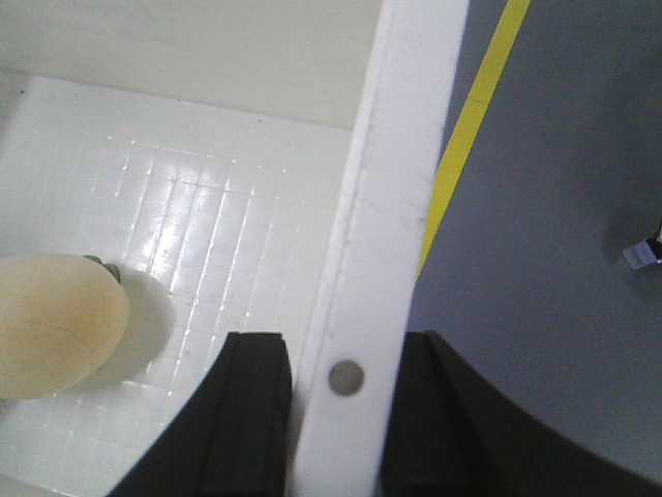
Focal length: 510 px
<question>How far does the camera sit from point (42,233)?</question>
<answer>roughly 34.3 centimetres</answer>
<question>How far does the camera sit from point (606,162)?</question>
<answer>roughly 102.7 centimetres</answer>
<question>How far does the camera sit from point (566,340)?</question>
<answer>roughly 99.0 centimetres</answer>
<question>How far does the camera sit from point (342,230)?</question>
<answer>roughly 9.3 centimetres</answer>
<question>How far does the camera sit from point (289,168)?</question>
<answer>roughly 33.1 centimetres</answer>
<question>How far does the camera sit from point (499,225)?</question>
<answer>roughly 100.4 centimetres</answer>
